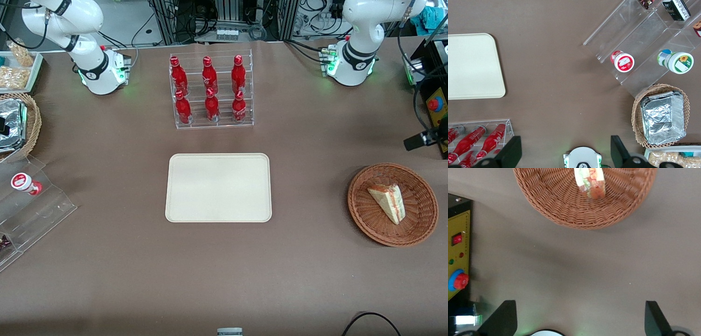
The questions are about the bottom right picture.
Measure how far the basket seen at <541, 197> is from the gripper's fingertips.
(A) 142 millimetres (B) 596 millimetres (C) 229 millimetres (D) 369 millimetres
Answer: (D)
